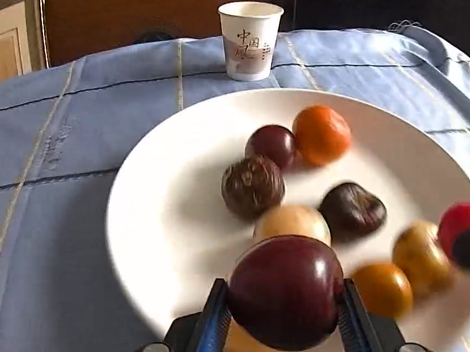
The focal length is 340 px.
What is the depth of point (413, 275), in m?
0.173
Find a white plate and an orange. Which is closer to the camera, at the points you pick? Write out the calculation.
White plate: at (172, 233), depth ≈ 21.0 cm
Orange: at (322, 134), depth ≈ 24.5 cm
Comparison: 21.0 < 24.5
Closer: white plate
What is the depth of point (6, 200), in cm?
22.3
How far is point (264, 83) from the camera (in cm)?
37.6
